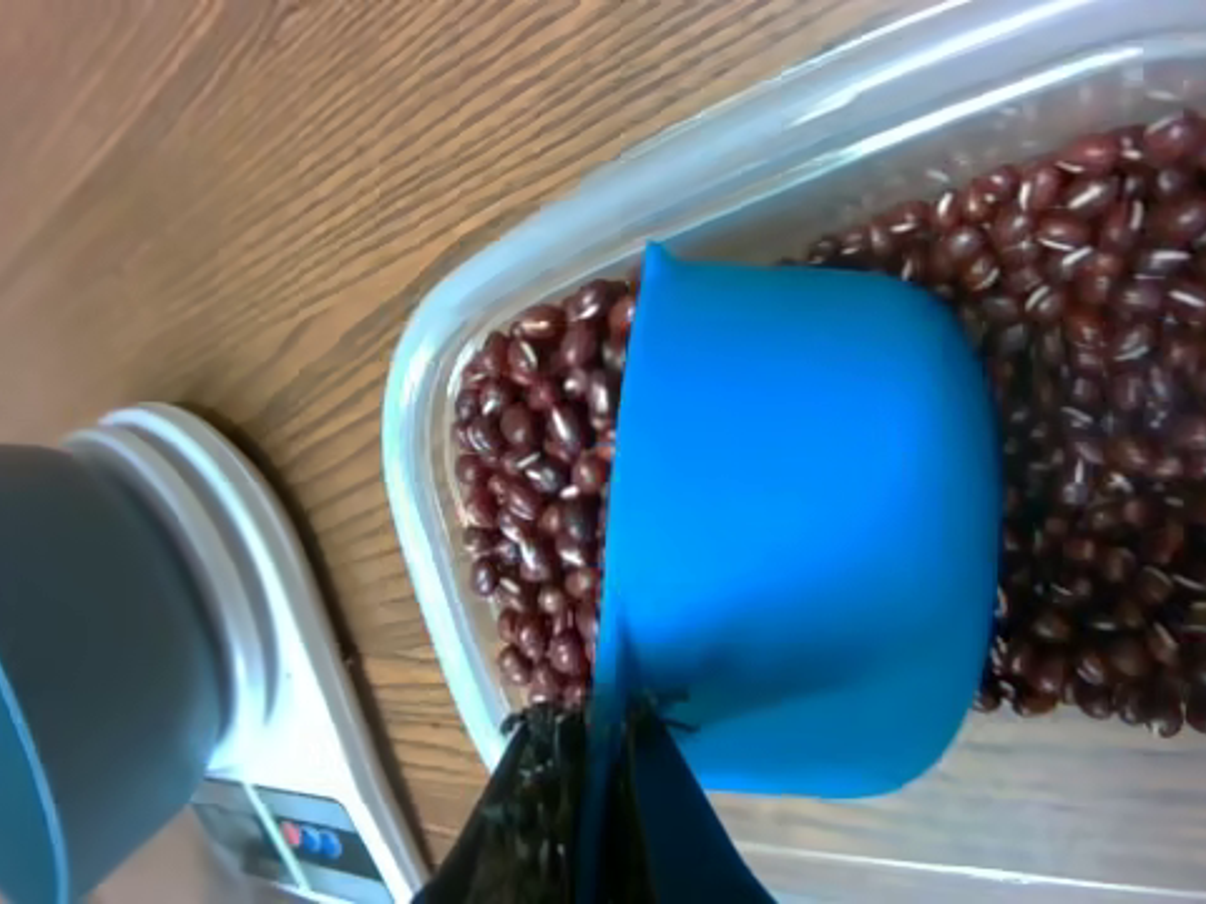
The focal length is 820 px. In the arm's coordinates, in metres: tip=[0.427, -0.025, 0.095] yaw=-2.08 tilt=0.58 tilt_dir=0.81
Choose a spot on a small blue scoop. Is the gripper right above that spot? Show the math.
Small blue scoop: at (807, 503)
Where the gripper would land: (867, 493)
Gap right in the image ≈ 0.013 m, ignoring height (the point only appears left of the landing spot because of the viewpoint)
Gap up in the image ≈ 0.026 m
Image right, in the arm's axes = (cos(yaw), sin(yaw)) = (cos(-2.08), sin(-2.08)) = (-0.487, -0.873)
Image up, in the arm's axes = (-sin(yaw), cos(yaw)) = (0.873, -0.487)
Move = gap right * image right + gap up * image up = 0.013 * (-0.487, -0.873) + 0.026 * (0.873, -0.487) = (0.016, -0.024) m
Target = tip + move = (0.427, -0.025) + (0.016, -0.024) = (0.443, -0.049) m
Distance to move = sqrt(0.016^2 + (-0.024)^2) = 0.029 m
Lined up (within 0.02 m)? 0.029 >= 0.02, so no
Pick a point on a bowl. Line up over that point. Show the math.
Bowl: at (21, 626)
Where the gripper would land: (867, 493)
Gap right in the image ≈ -0.197 m
Gap up in the image ≈ -0.051 m
Image right, in the arm's axes = (cos(yaw), sin(yaw)) = (cos(-2.08), sin(-2.08)) = (-0.487, -0.873)
Image up, in the arm's axes = (-sin(yaw), cos(yaw)) = (0.873, -0.487)
Move = gap right * image right + gap up * image up = -0.197 * (-0.487, -0.873) + (-0.051) * (0.873, -0.487) = (0.051, 0.197) m
Target = tip + move = (0.427, -0.025) + (0.051, 0.197) = (0.478, 0.172) m
Distance to move = sqrt(0.051^2 + 0.197^2) = 0.203 m
Lined up before moving (within 0.02 m)? 0.203 >= 0.02, so no
